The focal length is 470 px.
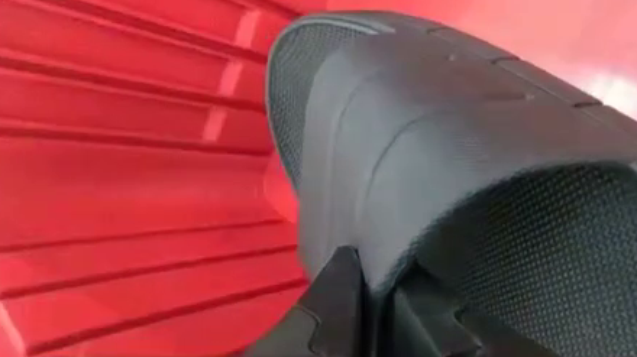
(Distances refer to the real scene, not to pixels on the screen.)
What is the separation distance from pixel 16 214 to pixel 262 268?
12.4 centimetres

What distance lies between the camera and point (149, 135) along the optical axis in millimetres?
259

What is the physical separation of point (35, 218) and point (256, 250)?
0.385ft

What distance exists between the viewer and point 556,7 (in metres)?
0.249

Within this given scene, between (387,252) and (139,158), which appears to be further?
(139,158)

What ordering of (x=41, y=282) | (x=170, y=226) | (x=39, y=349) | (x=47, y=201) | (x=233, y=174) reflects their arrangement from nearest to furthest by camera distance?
(x=39, y=349), (x=41, y=282), (x=47, y=201), (x=170, y=226), (x=233, y=174)

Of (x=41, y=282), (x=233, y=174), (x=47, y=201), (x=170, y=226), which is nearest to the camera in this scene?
(x=41, y=282)

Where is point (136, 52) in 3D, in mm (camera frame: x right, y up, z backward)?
(-91, 63, -237)

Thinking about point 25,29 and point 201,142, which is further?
point 201,142

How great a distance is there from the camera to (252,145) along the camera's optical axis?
31.4 centimetres

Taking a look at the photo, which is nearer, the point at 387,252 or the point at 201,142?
the point at 387,252

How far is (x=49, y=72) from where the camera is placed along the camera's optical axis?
0.213 metres

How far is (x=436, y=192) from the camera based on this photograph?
8.7cm

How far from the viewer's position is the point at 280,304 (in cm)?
24.6

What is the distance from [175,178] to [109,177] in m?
0.040

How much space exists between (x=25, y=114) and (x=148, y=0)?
78 millimetres

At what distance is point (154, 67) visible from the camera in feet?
0.805

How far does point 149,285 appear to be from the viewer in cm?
22.3

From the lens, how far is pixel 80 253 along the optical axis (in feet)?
0.728

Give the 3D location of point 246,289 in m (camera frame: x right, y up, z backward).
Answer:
(-0.038, -0.059, -0.247)

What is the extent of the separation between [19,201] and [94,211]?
3.5 cm

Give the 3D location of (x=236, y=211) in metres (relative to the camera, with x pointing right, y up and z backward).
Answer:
(-0.054, -0.022, -0.312)

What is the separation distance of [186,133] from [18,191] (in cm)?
9.0
